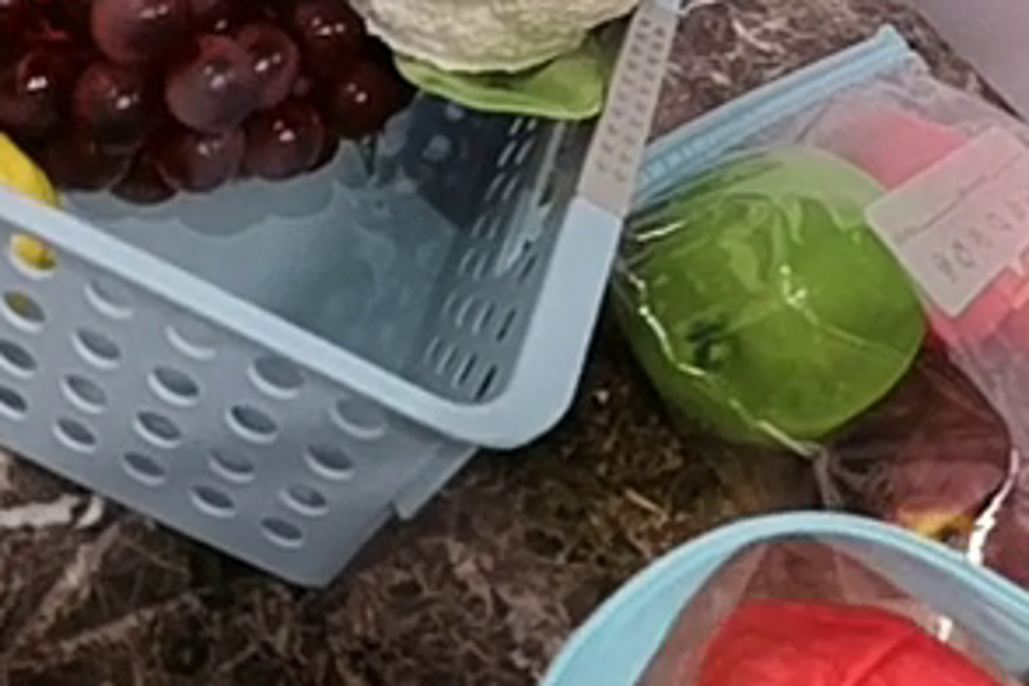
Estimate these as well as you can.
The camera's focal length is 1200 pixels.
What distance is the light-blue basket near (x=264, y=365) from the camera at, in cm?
roughly 18.3 centimetres
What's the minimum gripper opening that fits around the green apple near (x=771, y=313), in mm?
roughly 65 millimetres
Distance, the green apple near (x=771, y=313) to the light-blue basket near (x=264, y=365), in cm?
roughly 13.4 centimetres
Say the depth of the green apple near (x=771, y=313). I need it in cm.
roughly 27.9 centimetres
